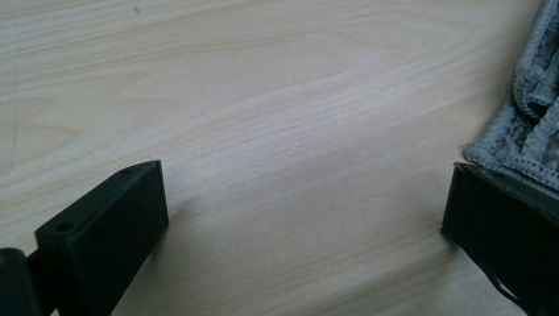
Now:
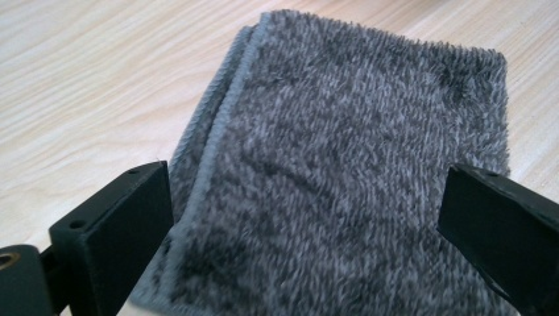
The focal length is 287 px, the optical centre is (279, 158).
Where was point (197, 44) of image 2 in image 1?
out of view
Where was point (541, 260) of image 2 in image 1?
on the gripper
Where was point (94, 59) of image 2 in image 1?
out of view
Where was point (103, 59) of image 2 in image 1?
out of view
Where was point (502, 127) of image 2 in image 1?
out of view
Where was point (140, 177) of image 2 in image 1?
on the gripper
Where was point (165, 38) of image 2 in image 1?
out of view
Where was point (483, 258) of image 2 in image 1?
on the gripper
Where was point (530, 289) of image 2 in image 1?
on the gripper
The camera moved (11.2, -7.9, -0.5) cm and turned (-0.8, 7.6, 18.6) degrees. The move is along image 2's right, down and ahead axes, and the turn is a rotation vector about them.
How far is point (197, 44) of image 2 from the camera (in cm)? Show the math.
Same point in image 1: out of view, so can't triangulate
Estimated depth ≈ 18.1 cm
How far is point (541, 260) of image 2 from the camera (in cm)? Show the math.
Same point in image 1: it moves with the camera, so can't triangulate
Estimated depth ≈ 6.0 cm
